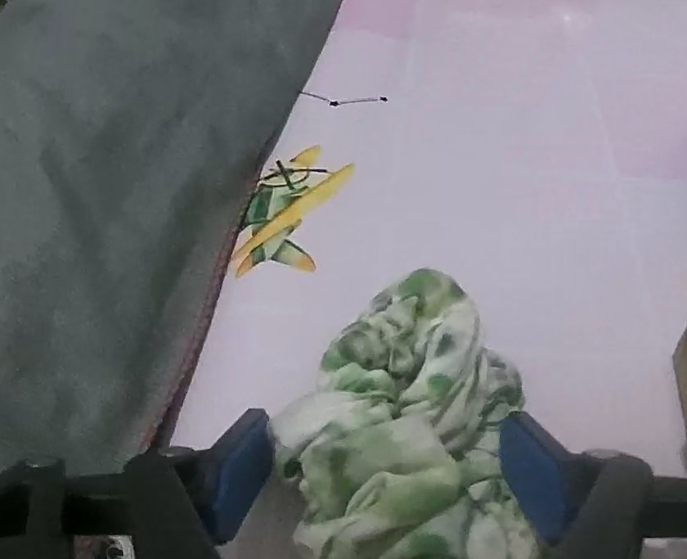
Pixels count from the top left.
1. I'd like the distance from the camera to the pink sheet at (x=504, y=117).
about 28.4 cm
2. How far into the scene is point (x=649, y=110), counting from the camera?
about 29.1 cm
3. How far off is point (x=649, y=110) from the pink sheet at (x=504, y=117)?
about 8.8 cm
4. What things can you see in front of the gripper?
I can see a crumpled patterned cloth, a grey piece of fabric with a stitched edge, and a pale surface with a printed airplane picture.
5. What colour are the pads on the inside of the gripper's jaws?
The pads are blue.
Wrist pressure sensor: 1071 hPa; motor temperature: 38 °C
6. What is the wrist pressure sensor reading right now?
The wrist pressure sensor reads 1071 hPa.
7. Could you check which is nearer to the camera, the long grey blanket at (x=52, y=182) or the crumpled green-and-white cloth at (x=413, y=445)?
the crumpled green-and-white cloth
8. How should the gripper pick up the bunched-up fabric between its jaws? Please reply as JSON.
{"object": "crumpled cloth", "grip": "close both jaws gently around the bunched folds", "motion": "lift slowly straight up", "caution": "avoid catching the nearby grey fabric"}
